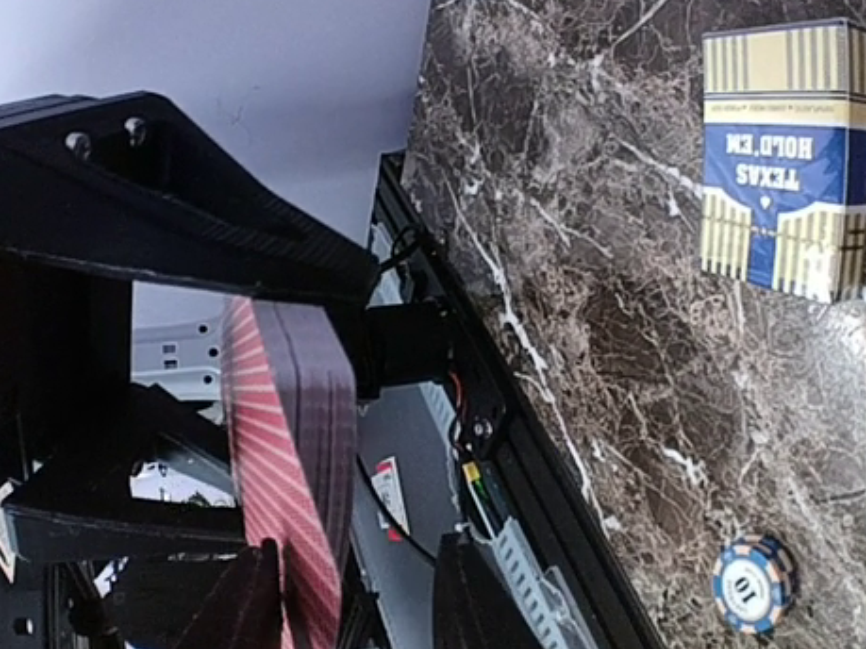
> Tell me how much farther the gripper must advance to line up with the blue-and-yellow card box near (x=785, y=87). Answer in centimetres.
I'd say 12 centimetres.
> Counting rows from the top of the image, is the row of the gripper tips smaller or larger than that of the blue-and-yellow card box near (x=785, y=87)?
The row number is larger for the gripper tips.
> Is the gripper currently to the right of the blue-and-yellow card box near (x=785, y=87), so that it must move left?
no
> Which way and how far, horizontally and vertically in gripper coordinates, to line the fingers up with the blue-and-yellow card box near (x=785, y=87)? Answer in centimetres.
You'd move 14 centimetres right and 6 centimetres up.
